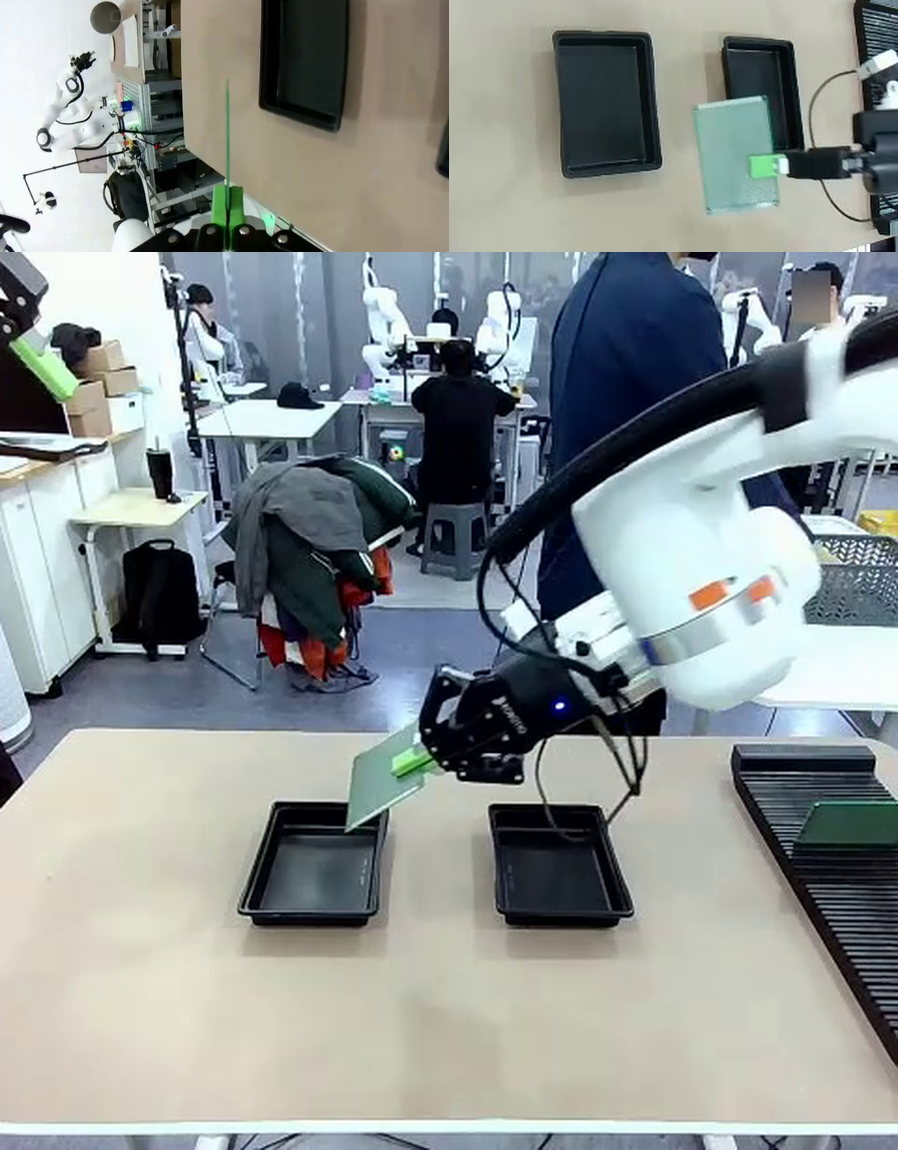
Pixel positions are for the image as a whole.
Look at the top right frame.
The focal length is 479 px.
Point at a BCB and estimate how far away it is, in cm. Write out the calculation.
Location: (727, 141)
Opposite edges: (729, 99), (743, 210)
Apparent size = sqrt((743 - 729)^2 + (210 - 99)^2) = 112 px
Actual size: about 12.0 cm
Distance = focal length * actual size / apparent size = 479 * 12.0 / 112 = 51.3 cm
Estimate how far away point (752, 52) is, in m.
0.756
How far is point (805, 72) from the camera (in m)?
0.810
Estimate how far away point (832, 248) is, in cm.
84.5
